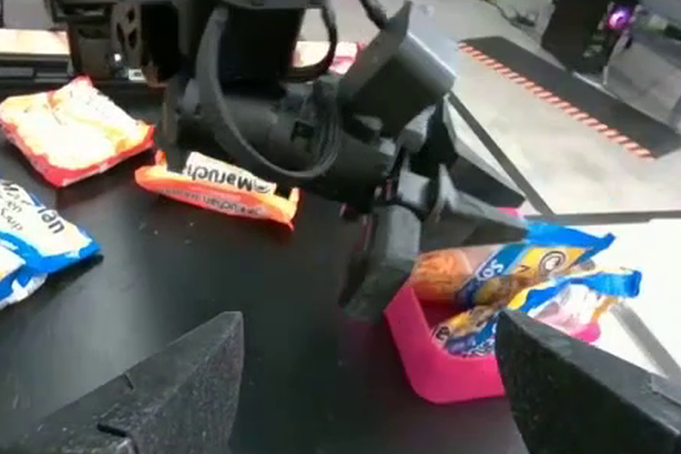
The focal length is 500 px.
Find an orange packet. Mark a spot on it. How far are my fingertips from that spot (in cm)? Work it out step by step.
Where the fingertips would meet: at (384, 338), depth ≈ 10.9 cm
Orange packet: at (220, 190), depth ≈ 44.0 cm
Forward = object depth − fingertip depth = 44.0 − 10.9 = 33.1 cm
Right of the fingertips ≈ -11.2 cm
Down from the fingertips ≈ -7.3 cm
Straight-line distance = √(forward² + right² + down²) = √(33.1² + (-11.2)² + (-7.3)²) = 35.7 cm
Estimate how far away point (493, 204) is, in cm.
31.2
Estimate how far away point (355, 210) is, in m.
0.29
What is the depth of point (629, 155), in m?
2.57
